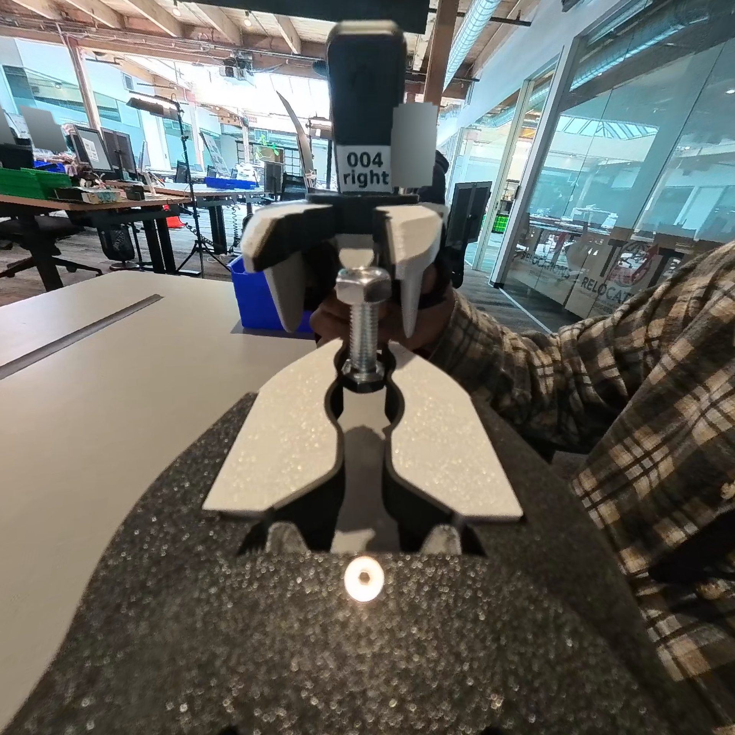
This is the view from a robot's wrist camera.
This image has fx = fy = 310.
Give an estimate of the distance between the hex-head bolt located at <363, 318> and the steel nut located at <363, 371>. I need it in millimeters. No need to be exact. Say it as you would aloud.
twenty-one millimetres

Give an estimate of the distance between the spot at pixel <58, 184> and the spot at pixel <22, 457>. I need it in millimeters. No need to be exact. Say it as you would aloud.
two thousand three hundred seventy-eight millimetres

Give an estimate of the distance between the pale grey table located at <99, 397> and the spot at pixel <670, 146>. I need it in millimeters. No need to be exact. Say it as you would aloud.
three thousand thirty-one millimetres

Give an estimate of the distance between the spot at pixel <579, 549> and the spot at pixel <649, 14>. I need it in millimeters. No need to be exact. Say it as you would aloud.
three thousand eight hundred three millimetres

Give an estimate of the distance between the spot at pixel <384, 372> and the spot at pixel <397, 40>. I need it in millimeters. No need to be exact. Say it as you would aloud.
one hundred eighty millimetres

